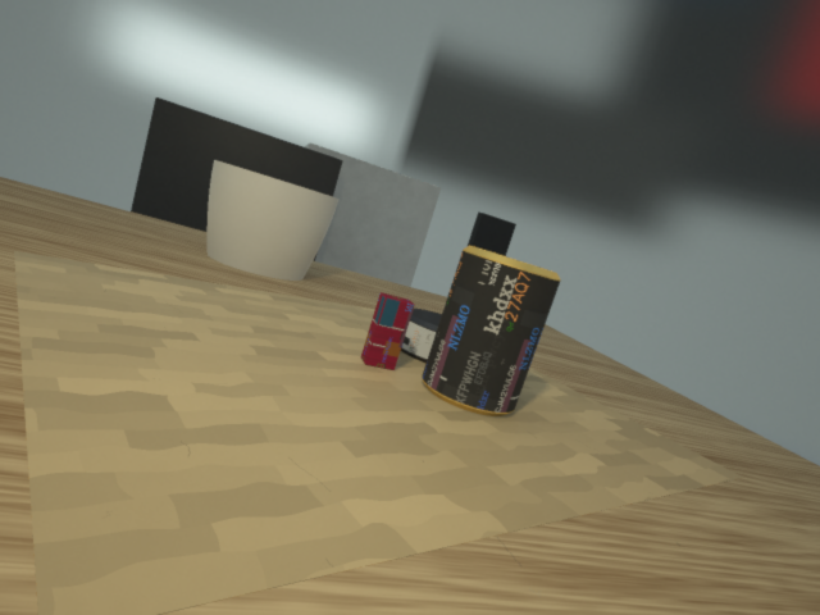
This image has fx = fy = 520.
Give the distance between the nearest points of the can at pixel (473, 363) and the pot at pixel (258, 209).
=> 11 inches
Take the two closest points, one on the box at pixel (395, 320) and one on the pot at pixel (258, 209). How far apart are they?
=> 10 inches
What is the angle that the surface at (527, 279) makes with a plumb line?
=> 0°
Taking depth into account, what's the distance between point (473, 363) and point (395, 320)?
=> 3 inches
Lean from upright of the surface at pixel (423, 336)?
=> 0°
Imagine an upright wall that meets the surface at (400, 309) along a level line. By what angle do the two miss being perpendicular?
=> 89°
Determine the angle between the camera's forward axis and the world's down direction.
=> 81°
